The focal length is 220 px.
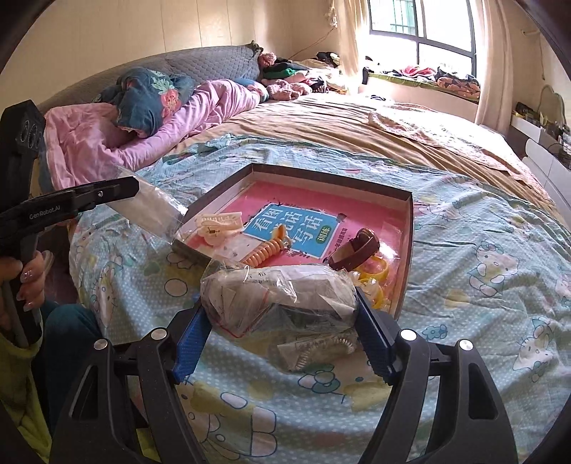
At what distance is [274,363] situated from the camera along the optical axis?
0.17 m

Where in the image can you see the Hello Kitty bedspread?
(482,286)

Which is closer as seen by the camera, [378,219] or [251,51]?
[378,219]

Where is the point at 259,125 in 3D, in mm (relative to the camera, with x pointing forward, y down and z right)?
(821, -452, -99)

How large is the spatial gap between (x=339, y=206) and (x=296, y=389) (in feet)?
0.89

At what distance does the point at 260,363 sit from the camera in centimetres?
16.8

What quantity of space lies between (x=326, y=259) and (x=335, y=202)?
142 mm

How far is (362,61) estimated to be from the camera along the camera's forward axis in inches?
72.32

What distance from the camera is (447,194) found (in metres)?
0.34

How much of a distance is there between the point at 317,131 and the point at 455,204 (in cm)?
52.1

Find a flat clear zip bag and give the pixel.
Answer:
(153, 214)

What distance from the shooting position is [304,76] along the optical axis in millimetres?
1626

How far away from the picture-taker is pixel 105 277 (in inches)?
10.25

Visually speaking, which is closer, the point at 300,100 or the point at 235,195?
the point at 235,195

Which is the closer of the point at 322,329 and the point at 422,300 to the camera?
the point at 322,329

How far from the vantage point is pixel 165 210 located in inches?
7.42

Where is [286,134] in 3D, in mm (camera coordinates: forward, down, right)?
(681, -335, 9)

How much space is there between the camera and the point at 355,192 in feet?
1.13

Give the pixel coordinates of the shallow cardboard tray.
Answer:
[407, 228]

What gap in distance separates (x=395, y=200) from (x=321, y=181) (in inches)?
5.12
